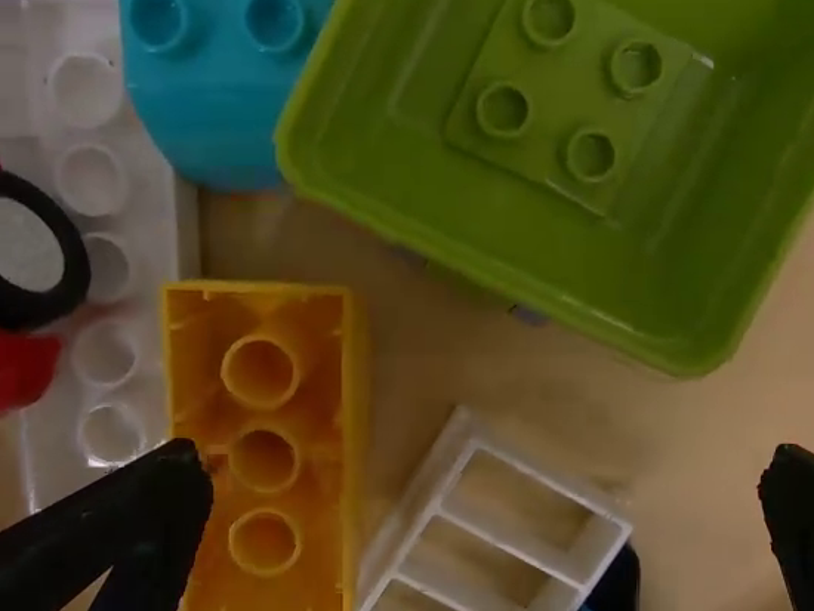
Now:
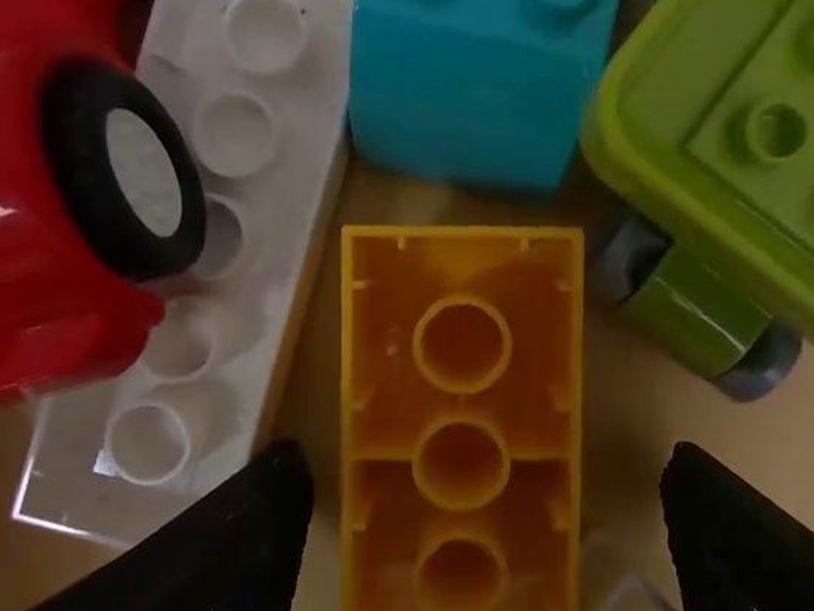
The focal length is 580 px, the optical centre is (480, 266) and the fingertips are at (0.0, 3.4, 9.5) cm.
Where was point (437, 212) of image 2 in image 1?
[280, 218]
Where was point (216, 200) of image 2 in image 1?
[96, 237]
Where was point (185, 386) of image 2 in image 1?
[125, 387]
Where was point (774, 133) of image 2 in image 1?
[507, 110]
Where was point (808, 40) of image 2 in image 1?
[521, 24]
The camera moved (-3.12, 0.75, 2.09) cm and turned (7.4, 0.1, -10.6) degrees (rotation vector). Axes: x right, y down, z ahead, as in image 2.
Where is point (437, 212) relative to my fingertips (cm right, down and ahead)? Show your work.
Match in image 1: (280, 218)
Lens distortion: small
Corrected for the turn = (280, 218) rotated by (-7.4, -0.1, 10.6) degrees = (285, 257)
Shift in x = 285 - 437 = -152 px
Pixels from centre = 285 - 480 = -195 px
Depth = (focal length * move right - pixels from centre * move ahead) / shift = (580 * (-3.12) - (-195) * 2.09) / (-152) = (-1809.6 - (-407.55)) / (-152) = -1402.05 / (-152) = 9.2 cm
Right of the camera = (x - centre x) * depth / focal length = (437 - 480) * 9.2 / 580 = -0.7 cm
Down from the camera = (y - centre y) * depth / focal length = (212 - 266) * 9.2 / 580 = -0.9 cm
From the fingertips = (right, down, depth) - fingertips = (-0.7, -0.9, 9.2) - (0.0, 3.4, 9.5) = (-0.7, -4.3, -0.3) cm
Between the fingers? no
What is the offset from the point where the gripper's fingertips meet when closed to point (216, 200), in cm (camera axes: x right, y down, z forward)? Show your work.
Match in image 1: (96, 237)
Lens distortion: small
Corrected for the turn = (96, 237) rotated by (-7.4, -0.1, 10.6) degrees = (102, 242)
Shift in x = 102 - 216 = -114 px
Pixels from centre = 102 - 480 = -378 px
Depth = (focal length * move right - pixels from centre * move ahead) / shift = (580 * (-3.12) - (-378) * 2.09) / (-114) = (-1809.6 - (-790.02)) / (-114) = -1019.58 / (-114) = 8.9 cm
Right of the camera = (x - centre x) * depth / focal length = (216 - 480) * 8.9 / 580 = -4.1 cm
Down from the camera = (y - centre y) * depth / focal length = (200 - 266) * 8.9 / 580 = -1.0 cm
From the fingertips = (right, down, depth) - fingertips = (-4.1, -1.0, 8.9) - (0.0, 3.4, 9.5) = (-4.1, -4.4, -0.6) cm
Between the fingers? no
